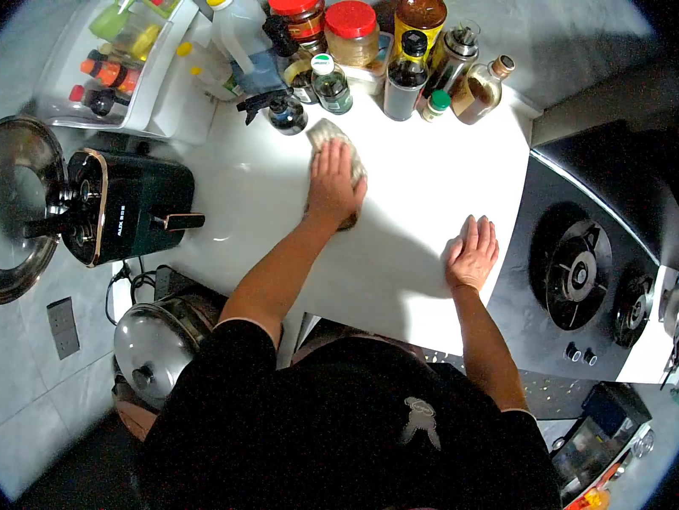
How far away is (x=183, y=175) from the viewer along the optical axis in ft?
1.622

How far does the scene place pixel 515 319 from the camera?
0.496 meters

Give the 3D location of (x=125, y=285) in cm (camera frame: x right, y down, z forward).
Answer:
(-64.1, 8.7, 58.6)

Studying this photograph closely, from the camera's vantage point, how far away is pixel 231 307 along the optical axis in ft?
1.127

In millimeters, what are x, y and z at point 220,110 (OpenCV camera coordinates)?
(-268, -334, 487)

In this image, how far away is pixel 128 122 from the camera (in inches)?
11.05

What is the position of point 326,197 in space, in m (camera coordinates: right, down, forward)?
(-0.023, -0.105, 0.471)

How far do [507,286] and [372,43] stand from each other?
0.544m

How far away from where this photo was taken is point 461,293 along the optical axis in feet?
1.405

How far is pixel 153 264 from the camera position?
0.576 metres

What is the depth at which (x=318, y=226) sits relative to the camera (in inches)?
17.94

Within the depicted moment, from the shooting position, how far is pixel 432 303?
21.06 inches

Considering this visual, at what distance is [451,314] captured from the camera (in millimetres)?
537
